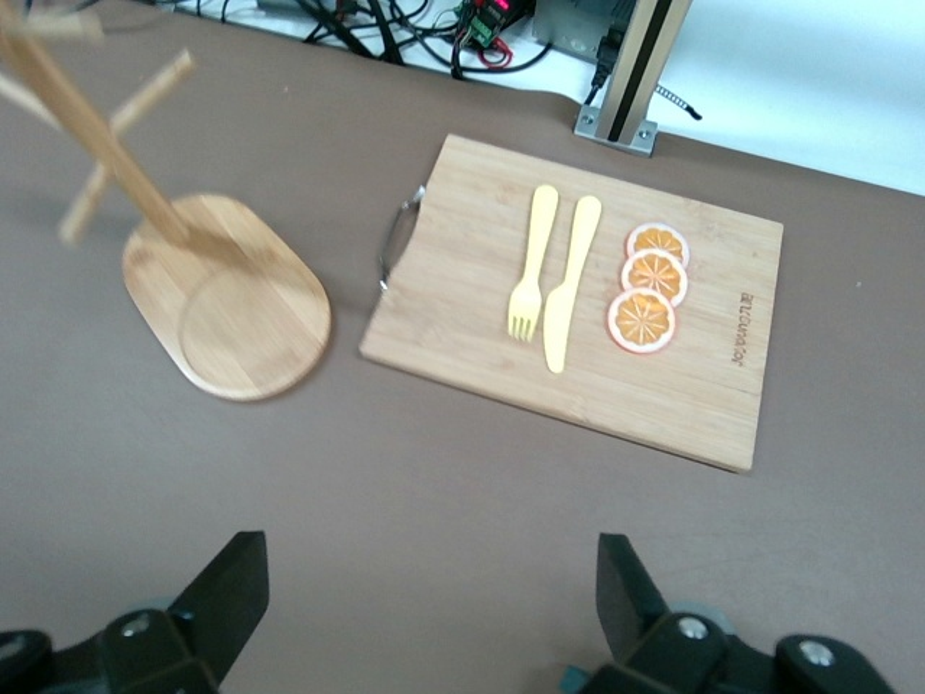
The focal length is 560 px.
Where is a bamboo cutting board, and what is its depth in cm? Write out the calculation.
Position in the image: (477, 310)
Opposite edges: (408, 242), (766, 350)
Span in the image = sqrt((766 - 408)^2 + (350 - 242)^2) = 374 px
Physical span ≈ 32.3 cm
Distance from the camera = focal length * physical span / span in the image = 560 * 32.3 / 374 = 48.4 cm
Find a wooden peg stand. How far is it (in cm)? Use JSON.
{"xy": [233, 310], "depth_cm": 48.4}
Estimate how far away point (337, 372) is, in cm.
47.5
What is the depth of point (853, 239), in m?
0.53
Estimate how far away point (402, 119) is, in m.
0.57
